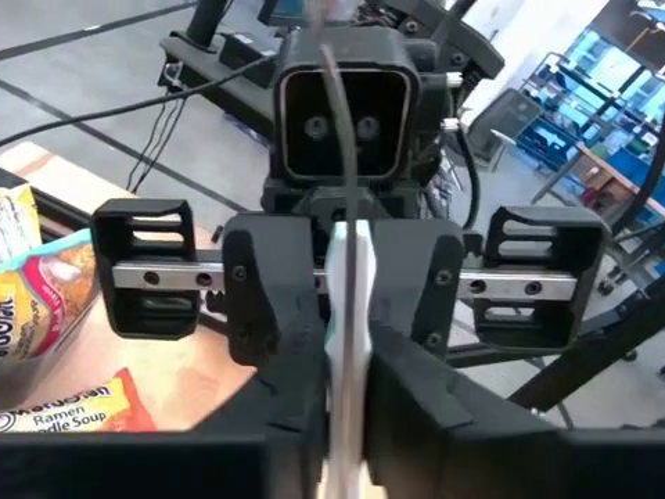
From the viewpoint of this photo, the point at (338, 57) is 0.157m away.
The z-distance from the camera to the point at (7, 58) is 2.238m.
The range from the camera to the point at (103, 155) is 2.095m.
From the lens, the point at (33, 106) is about 2.071m away.
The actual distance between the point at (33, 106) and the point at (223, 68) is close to 1.809m.
